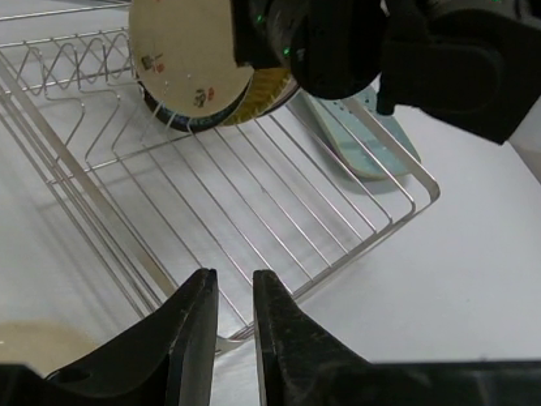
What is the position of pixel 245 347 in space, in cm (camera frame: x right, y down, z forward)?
(-2.2, 12.4, 43.4)

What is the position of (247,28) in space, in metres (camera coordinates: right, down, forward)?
(-0.016, -0.117, 0.346)

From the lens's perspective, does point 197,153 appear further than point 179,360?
Yes

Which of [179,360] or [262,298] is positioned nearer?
[179,360]

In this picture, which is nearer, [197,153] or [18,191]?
[18,191]

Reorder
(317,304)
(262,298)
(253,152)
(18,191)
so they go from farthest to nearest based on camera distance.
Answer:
(253,152) > (317,304) > (18,191) > (262,298)

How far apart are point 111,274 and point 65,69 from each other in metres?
0.26

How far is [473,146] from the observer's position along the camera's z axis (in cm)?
82.4

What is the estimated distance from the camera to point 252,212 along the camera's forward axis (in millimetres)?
532

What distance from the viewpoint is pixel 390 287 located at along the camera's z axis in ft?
1.81

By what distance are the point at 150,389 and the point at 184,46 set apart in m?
0.45

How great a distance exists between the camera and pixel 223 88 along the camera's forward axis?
1.540ft

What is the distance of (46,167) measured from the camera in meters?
0.46

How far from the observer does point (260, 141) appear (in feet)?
1.99

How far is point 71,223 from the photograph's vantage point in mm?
432

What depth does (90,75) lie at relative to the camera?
0.55 metres

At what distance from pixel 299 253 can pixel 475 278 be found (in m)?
0.24

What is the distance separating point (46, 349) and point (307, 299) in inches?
9.44

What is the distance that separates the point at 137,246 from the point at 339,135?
1.254ft

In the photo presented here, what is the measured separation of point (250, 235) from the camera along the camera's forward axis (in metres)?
0.51

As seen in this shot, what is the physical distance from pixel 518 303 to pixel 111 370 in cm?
65.3

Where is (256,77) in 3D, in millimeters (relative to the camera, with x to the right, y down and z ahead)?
(-15, -124, 512)

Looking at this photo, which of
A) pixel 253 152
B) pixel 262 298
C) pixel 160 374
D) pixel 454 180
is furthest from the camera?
pixel 454 180
